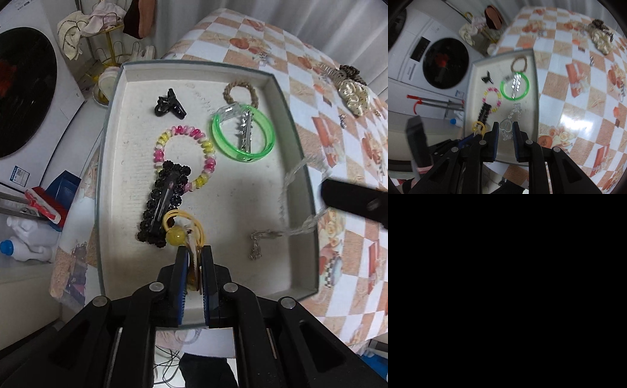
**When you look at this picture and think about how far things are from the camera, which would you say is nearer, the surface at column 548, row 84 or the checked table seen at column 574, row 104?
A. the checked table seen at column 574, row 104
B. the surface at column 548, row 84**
A.

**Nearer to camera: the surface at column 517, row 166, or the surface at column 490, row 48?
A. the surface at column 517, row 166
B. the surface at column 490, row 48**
A.

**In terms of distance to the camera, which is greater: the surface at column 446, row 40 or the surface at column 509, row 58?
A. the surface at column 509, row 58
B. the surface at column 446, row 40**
B.

